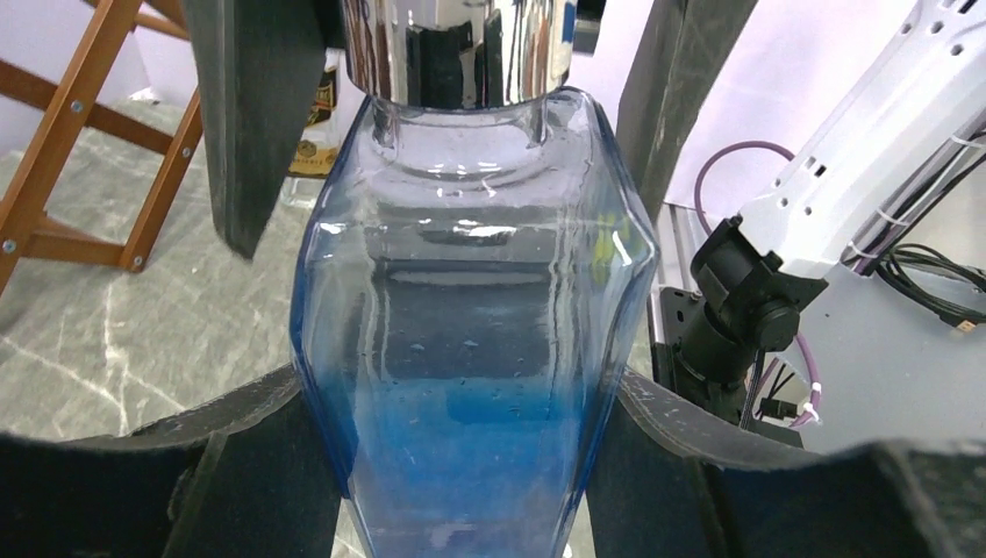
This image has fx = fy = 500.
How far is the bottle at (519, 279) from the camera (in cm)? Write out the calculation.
Actual size ≈ 5.9 cm
Edge pixels: (295, 279), (651, 279)
Apparent size = 651 − 295 = 356 px
Distance = focal length × actual size ÷ apparent size = 500 × 5.9 ÷ 356 = 8.3 cm
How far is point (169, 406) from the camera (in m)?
0.358
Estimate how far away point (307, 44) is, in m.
0.139
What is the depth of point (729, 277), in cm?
38.5
